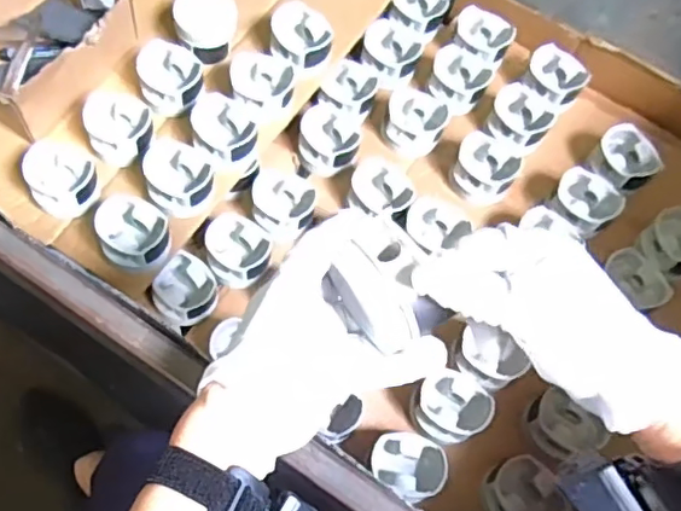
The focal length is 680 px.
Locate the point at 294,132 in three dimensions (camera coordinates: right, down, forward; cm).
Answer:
(-6.2, -15.4, 87.8)

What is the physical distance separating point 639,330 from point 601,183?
556 millimetres

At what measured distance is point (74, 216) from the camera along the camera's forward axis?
2.463 ft

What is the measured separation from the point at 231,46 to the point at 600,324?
0.645 m

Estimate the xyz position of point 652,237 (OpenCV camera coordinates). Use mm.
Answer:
(362, -17, 868)

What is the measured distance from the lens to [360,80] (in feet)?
3.025

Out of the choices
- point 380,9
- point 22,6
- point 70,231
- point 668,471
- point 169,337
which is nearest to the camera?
point 668,471

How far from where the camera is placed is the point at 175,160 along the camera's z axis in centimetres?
76.1

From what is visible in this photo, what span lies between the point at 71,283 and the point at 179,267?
35.8 cm

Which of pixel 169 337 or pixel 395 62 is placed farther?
pixel 395 62

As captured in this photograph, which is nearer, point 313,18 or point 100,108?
point 100,108

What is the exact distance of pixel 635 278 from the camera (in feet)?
2.781

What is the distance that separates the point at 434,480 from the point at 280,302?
1.307 feet

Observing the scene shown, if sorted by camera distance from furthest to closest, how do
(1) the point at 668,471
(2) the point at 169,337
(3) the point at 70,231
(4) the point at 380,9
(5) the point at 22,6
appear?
(4) the point at 380,9, (5) the point at 22,6, (3) the point at 70,231, (2) the point at 169,337, (1) the point at 668,471

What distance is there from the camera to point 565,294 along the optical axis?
37.8 cm

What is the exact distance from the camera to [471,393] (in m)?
0.741

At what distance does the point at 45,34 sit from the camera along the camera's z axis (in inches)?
30.79

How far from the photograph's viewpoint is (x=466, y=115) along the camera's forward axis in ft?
3.097

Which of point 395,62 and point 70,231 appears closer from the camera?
point 70,231

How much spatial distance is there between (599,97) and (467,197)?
249mm

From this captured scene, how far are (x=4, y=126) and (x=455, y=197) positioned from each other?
1.846ft

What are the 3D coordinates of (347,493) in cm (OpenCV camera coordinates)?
(0.4, 13.7, 38.3)

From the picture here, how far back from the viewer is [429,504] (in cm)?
69.4
